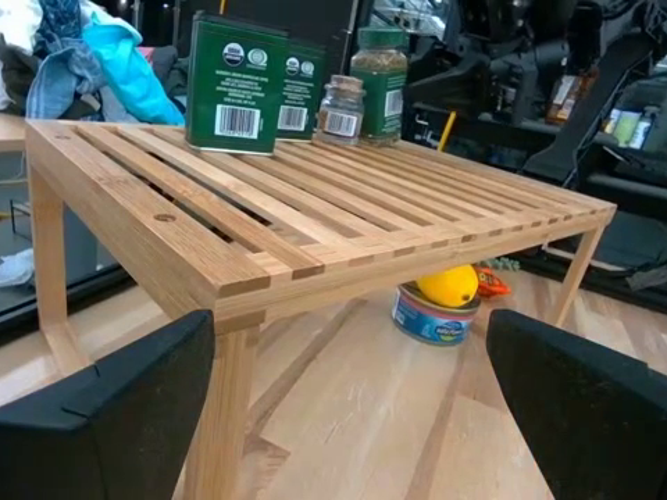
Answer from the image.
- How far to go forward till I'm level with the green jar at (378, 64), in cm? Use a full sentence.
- Measured along the approach axis, the fingertips are short of the green jar at (378, 64) by 36.7 cm.
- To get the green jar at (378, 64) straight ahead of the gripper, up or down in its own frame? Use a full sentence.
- For pointing at the green jar at (378, 64), the required vertical shift in gripper coordinates is up.
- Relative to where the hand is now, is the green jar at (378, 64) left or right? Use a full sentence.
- Relative to my fingers, the green jar at (378, 64) is on my right.
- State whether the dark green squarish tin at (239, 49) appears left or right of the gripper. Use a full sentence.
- Relative to the gripper, the dark green squarish tin at (239, 49) is on the left.
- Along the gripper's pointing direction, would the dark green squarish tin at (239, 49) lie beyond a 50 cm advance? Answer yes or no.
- no
